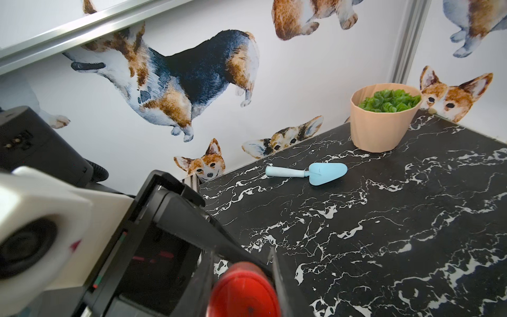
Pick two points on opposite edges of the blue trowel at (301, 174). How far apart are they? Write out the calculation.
Physical size ≈ 19.2 cm
Opposite edges: (265, 174), (345, 174)
Size in the image = 345 − 265 = 80 px
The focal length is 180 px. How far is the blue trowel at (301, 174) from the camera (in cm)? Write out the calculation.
Depth = focal length × physical size ÷ size in the image = 180 × 19.2 ÷ 80 = 43.2 cm
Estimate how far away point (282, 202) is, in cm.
43.5
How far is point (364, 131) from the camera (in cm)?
42.6
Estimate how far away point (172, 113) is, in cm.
46.6
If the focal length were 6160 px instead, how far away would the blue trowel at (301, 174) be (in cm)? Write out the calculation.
Depth = focal length × physical size ÷ size in the image = 6160 × 19.2 ÷ 80 = 1478.4 cm
